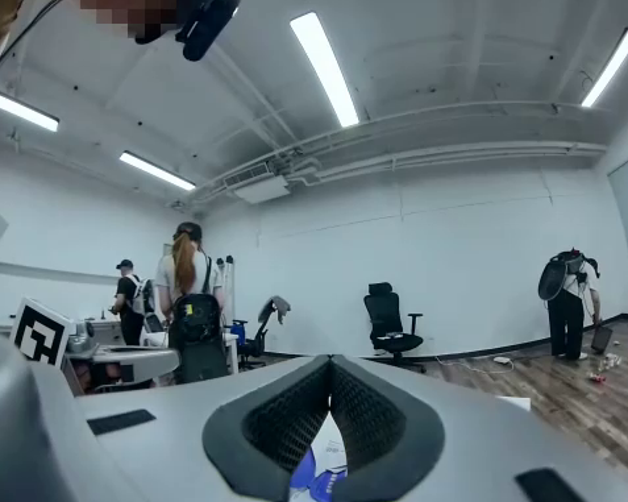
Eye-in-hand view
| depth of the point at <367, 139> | 2.461 m |
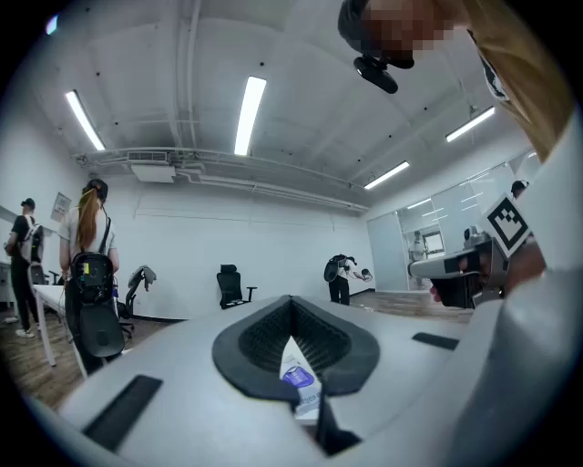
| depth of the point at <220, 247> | 2.506 m |
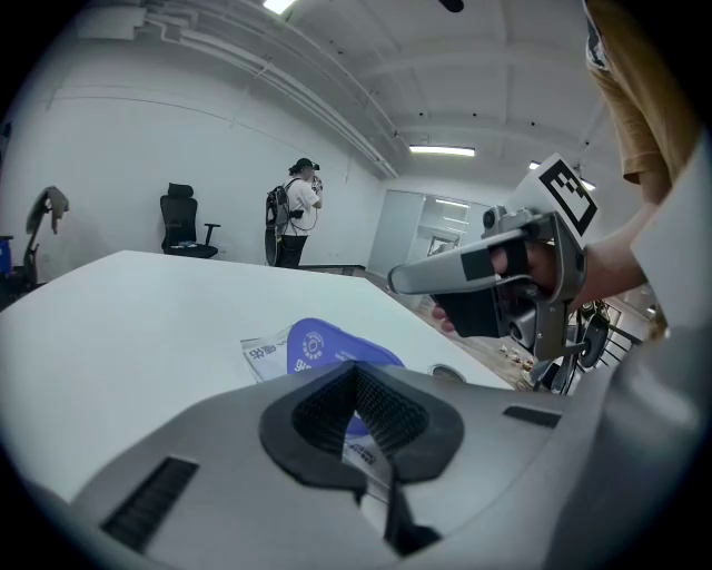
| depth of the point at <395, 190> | 4.107 m |
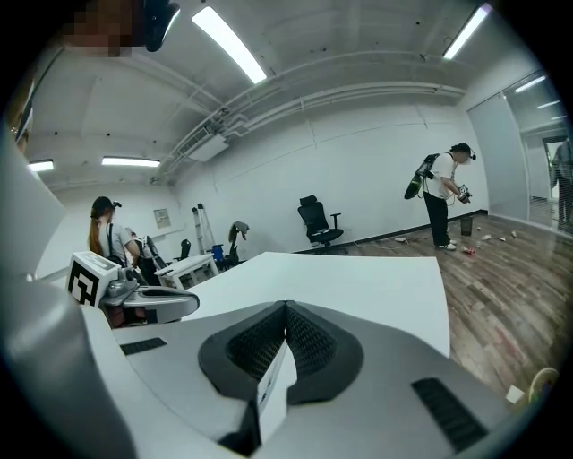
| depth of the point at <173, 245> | 2.949 m |
